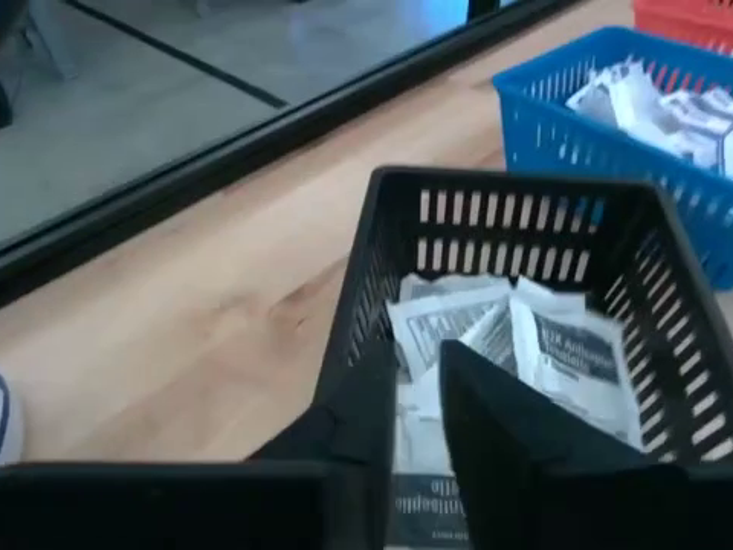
The camera is separated from the surface at <329, 25> by 2940 mm.
Between the surface at <451, 419> and the surface at <231, 437>, the one more in the foreground is the surface at <451, 419>.
The estimated depth of the surface at <277, 410> from the camera is 194 mm.
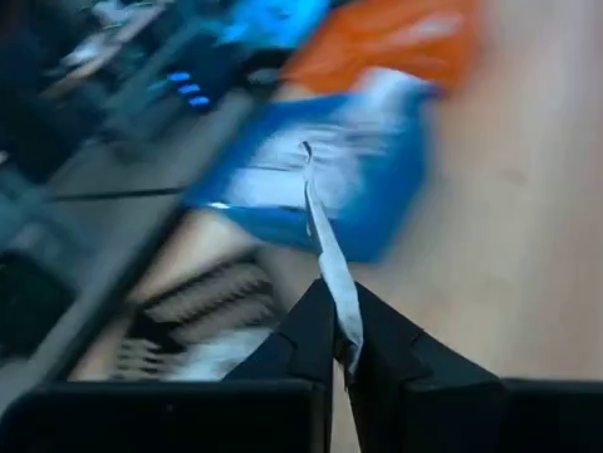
The camera is separated from the surface at <68, 39> by 2705 mm.
Between the surface at <570, 312> and the surface at <363, 384>, the one more in the foreground is the surface at <363, 384>.
The estimated depth of the surface at <439, 213> from the camera is 256 mm.
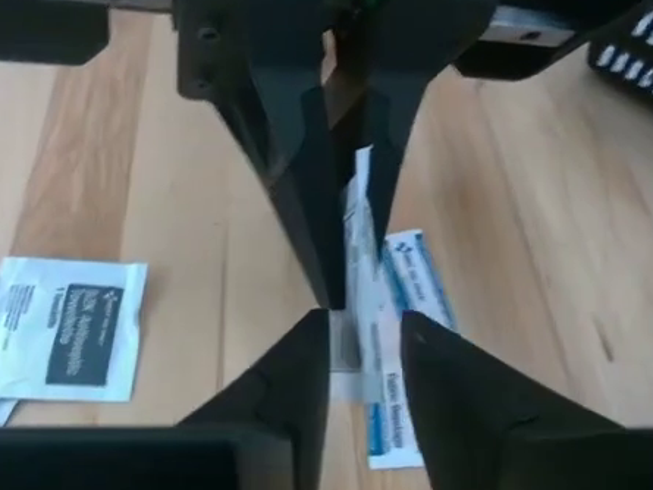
The camera is separated from the surface at <79, 300> by 176 mm.
Between the surface at <319, 313> and the surface at <536, 278>, the one more in the foreground is the surface at <319, 313>.
The estimated depth of the surface at <270, 311> from the camera is 174 mm.
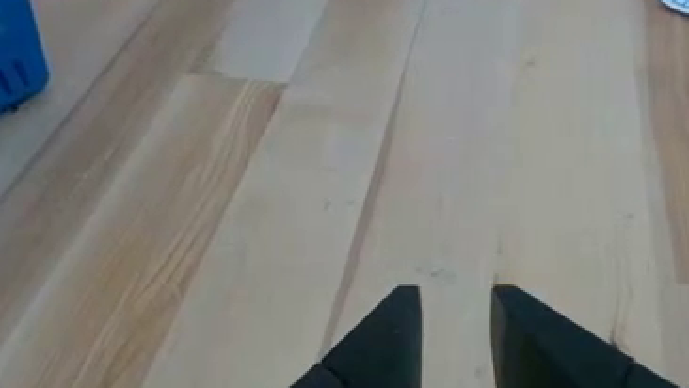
The camera is separated from the surface at <234, 317> by 180 mm.
Between the surface at <221, 21> and the surface at <315, 355>, the one more in the foreground is the surface at <315, 355>.
The estimated depth of the surface at <337, 277> from the camera is 186 mm.
